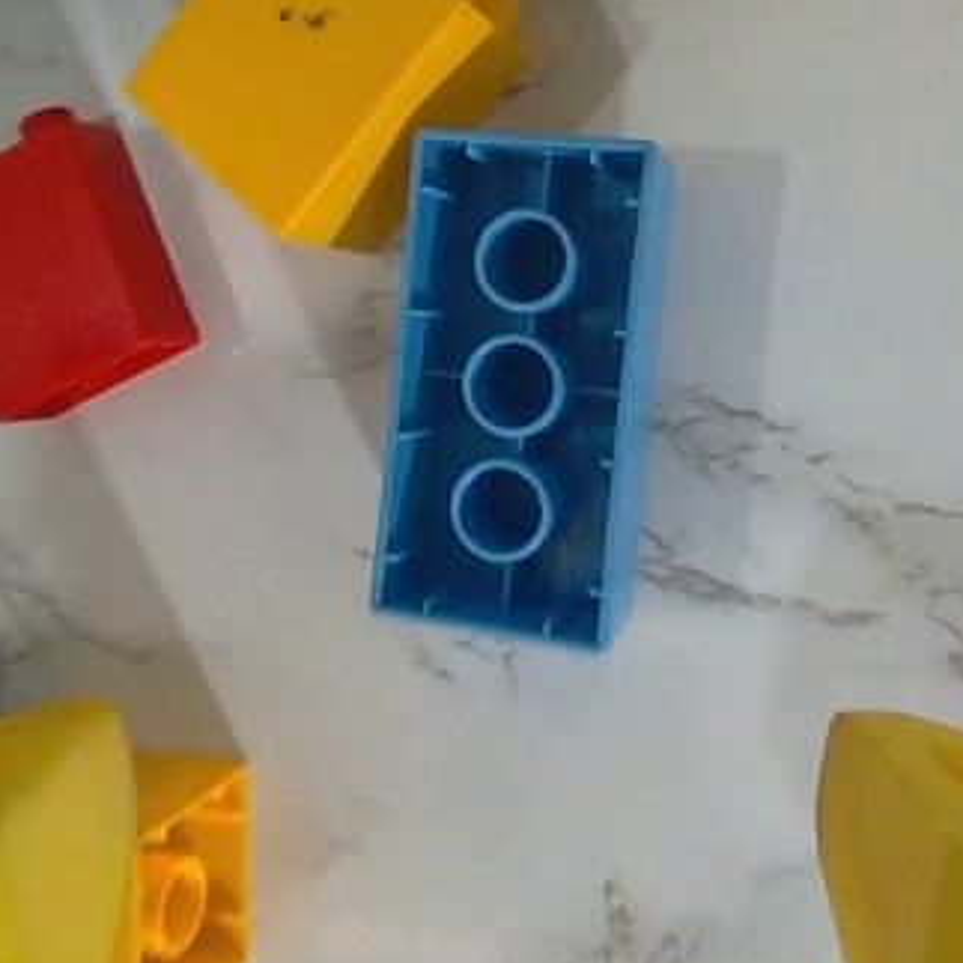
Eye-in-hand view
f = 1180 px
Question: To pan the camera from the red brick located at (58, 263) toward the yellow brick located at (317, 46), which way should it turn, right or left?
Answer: right

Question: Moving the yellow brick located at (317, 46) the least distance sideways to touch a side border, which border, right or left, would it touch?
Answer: left

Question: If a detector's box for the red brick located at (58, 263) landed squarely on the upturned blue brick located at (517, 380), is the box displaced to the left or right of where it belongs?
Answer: right

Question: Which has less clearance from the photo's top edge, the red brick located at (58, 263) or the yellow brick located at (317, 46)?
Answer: the yellow brick

